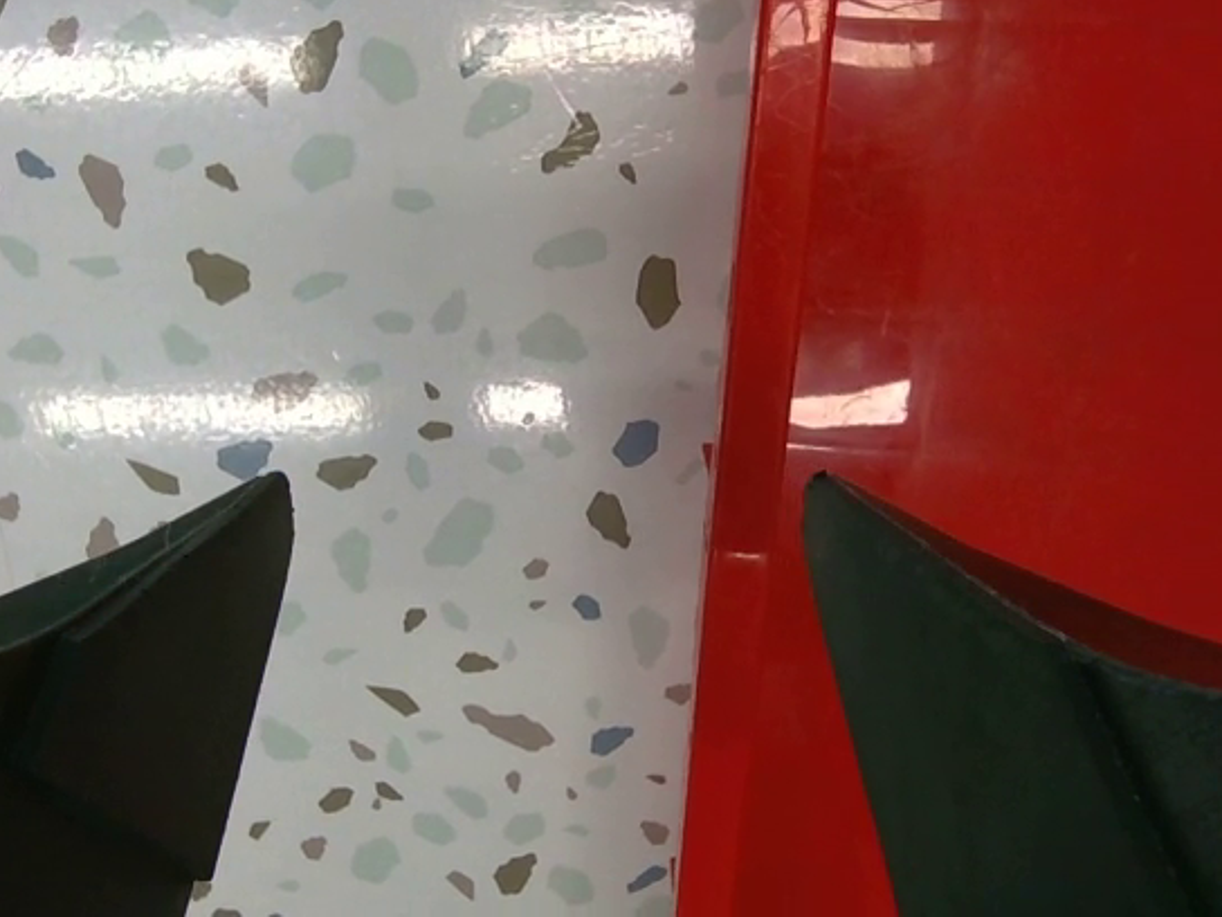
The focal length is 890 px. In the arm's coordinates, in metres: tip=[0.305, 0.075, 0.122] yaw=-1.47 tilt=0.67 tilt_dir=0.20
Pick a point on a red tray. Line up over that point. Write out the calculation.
Red tray: pixel (760, 288)
Spot straight below the gripper: (576, 372)
Offset right in the picture ≈ 0.038 m
Offset up in the picture ≈ 0.032 m
Picture right, in the arm's axes = (cos(yaw), sin(yaw)) = (cos(-1.47), sin(-1.47)) = (0.101, -0.995)
Picture up, in the arm's axes = (-sin(yaw), cos(yaw)) = (0.995, 0.101)
Move = offset right · picture right + offset up · picture up = 0.038 · (0.101, -0.995) + 0.032 · (0.995, 0.101) = (0.036, -0.035) m
New position = tip + move = (0.305, 0.075) + (0.036, -0.035) = (0.341, 0.040) m
Length of the move = √(0.036² + (-0.035)²) = 0.050 m
Lined up already (within 0.02 m)? 0.050 ≥ 0.02, so no
